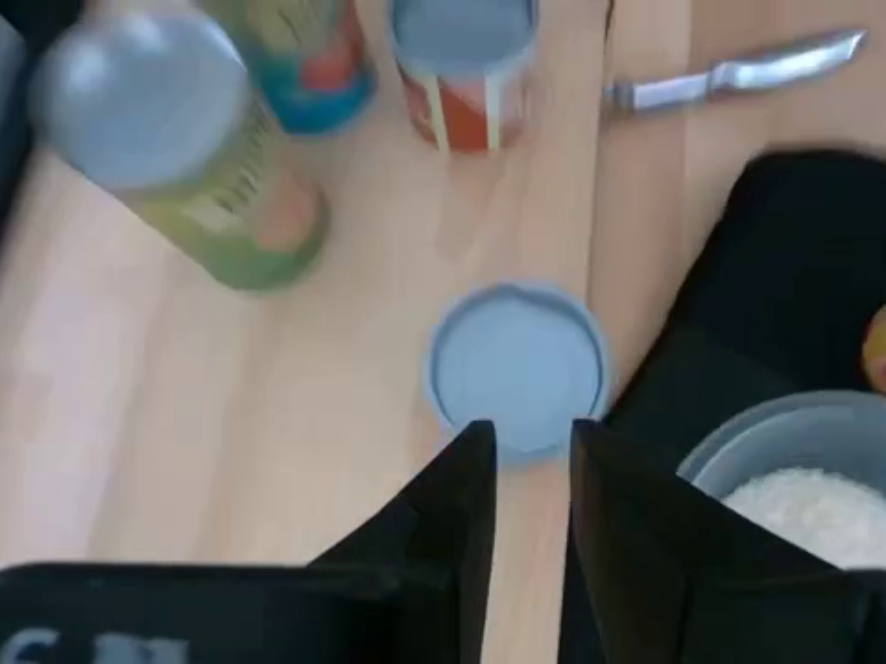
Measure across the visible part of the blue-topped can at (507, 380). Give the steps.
Actual size ≈ 7.2 cm
Edge pixels: (468, 424), (578, 302)
Size in pixels = √((578 - 468)² + (424 - 302)²) = 164 px
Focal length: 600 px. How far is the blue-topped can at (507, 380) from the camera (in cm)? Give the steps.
Depth = focal length × actual size / size in pixels = 600 × 7.2 / 164 = 26.3 cm
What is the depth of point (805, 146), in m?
0.30
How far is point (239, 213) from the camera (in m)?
0.22
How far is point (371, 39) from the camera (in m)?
0.31
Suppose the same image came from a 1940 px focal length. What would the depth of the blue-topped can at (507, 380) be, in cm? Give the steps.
Depth = focal length × actual size / size in pixels = 1940 × 7.2 / 164 = 85.2 cm
